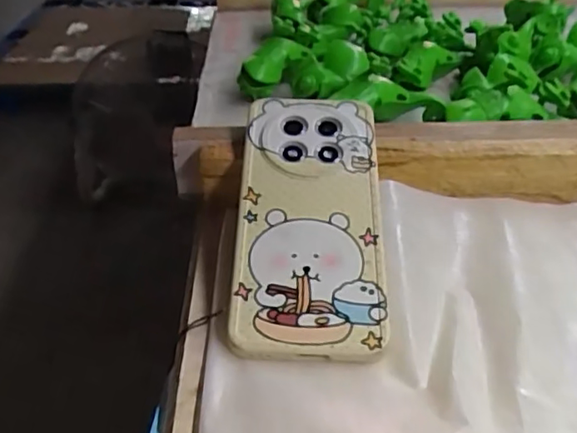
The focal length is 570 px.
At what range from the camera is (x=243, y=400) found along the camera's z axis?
0.808 ft

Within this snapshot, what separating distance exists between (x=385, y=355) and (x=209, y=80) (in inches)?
13.58

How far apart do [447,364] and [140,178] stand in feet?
4.719

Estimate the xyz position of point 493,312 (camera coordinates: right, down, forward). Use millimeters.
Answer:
(103, 49, 290)

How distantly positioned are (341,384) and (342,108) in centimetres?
17.2

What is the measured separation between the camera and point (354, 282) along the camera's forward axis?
281 millimetres

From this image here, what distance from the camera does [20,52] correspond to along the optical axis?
2281 mm

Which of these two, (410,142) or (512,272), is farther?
(410,142)

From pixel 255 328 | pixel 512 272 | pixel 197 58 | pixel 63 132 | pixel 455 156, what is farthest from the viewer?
pixel 63 132

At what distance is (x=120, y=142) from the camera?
1.510 meters

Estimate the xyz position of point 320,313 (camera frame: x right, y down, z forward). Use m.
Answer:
(0.015, 0.046, 0.272)

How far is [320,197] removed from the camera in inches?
12.21

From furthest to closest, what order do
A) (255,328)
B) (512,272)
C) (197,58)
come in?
(197,58), (512,272), (255,328)

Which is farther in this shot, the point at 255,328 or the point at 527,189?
the point at 527,189

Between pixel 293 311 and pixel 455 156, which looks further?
pixel 455 156

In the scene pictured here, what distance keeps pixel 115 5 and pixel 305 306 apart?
2633mm

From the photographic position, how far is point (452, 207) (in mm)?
352

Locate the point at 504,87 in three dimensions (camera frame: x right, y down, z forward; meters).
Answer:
(0.153, -0.091, 0.406)

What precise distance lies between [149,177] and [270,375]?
137.6 cm

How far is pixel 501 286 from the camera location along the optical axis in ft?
0.980

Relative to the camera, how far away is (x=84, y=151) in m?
1.572

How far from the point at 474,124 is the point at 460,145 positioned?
29 millimetres

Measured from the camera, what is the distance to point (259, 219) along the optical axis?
0.304 m
